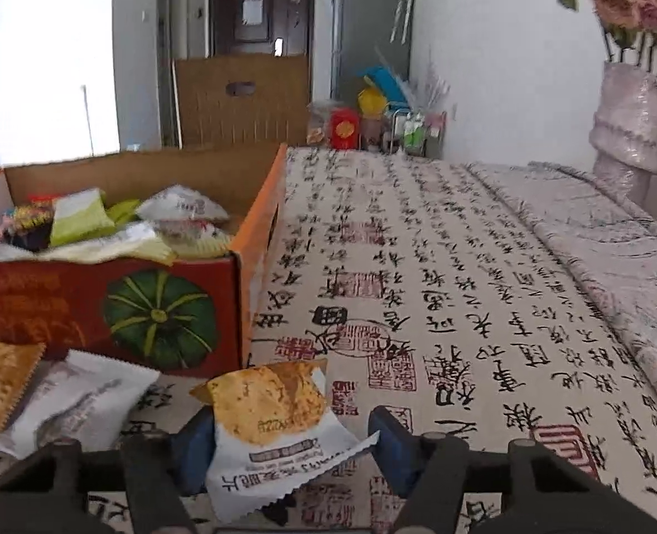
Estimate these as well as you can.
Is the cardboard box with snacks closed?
No, the box is open at the top.
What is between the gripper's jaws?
A small white and orange-brown snack packet
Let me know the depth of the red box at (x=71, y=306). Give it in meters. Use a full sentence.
From the viewpoint of this photo, the red box at (x=71, y=306) is 0.17 m away.
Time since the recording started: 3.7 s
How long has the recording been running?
It has been running for 3.7 s.
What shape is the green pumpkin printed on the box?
Round and ribbed
